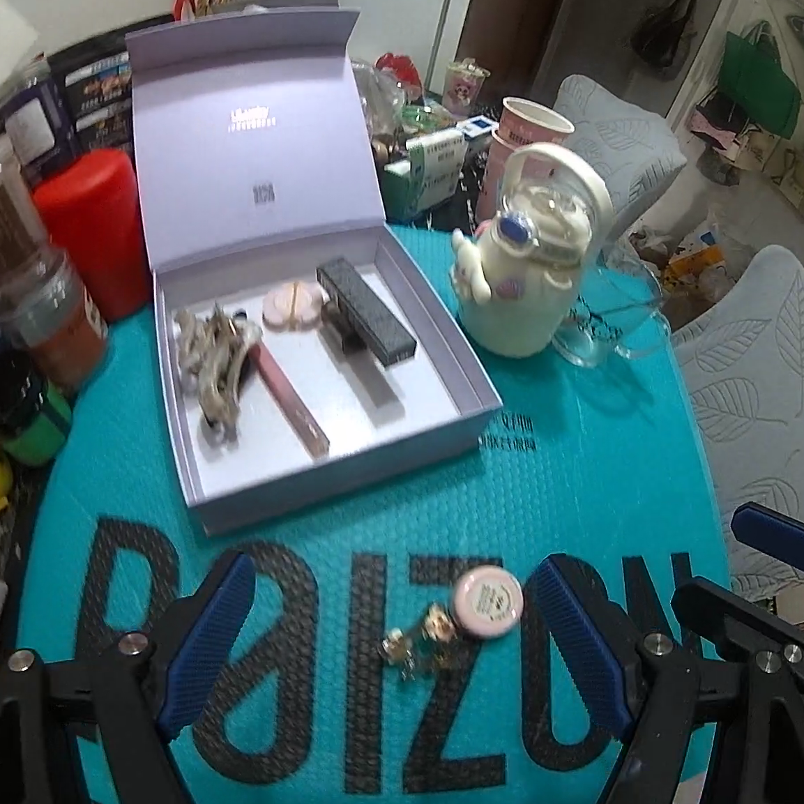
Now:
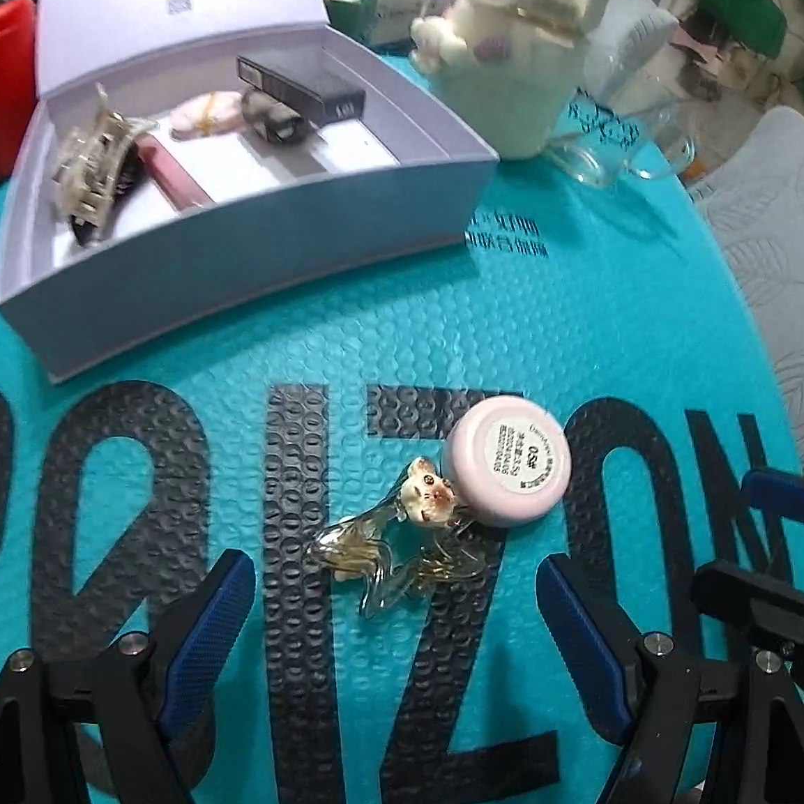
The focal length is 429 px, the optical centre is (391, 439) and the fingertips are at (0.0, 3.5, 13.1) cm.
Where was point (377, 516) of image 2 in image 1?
[411, 632]
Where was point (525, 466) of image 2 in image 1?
[494, 608]
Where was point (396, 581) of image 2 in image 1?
[420, 665]
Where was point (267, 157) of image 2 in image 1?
[342, 363]
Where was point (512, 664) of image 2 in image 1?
[481, 713]
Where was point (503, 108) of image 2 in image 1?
[517, 328]
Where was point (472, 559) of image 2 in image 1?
[461, 655]
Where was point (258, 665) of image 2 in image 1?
[341, 705]
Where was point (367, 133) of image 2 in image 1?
[417, 362]
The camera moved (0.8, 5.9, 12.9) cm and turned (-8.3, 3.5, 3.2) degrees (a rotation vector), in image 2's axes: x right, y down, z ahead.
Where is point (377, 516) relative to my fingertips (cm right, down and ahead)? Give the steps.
In image 1: (411, 632)
Lens distortion: too large to triangulate
Estimated depth ≈ 13.7 cm
Right of the camera = (x − centre x) × depth / focal length = (377 − 391) × 13.7 / 429 = -0.4 cm
Down from the camera = (y − centre y) × depth / focal length = (516 − 439) × 13.7 / 429 = 2.5 cm
From the fingertips = (right, down, depth) − fingertips = (-0.4, 2.5, 13.7) − (0.0, 3.5, 13.1) = (-0.4, -1.0, 0.6) cm
Between the fingers? maybe
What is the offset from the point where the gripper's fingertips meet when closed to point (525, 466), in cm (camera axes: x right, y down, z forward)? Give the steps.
In image 1: (494, 608)
Lens distortion: too large to triangulate
Estimated depth ≈ 15.1 cm
Right of the camera ≈ 4.9 cm
Down from the camera ≈ 1.0 cm
From the fingertips = (right, down, depth) − fingertips = (4.9, 1.0, 15.1) − (0.0, 3.5, 13.1) = (4.9, -2.5, 2.0) cm
Between the fingers? no
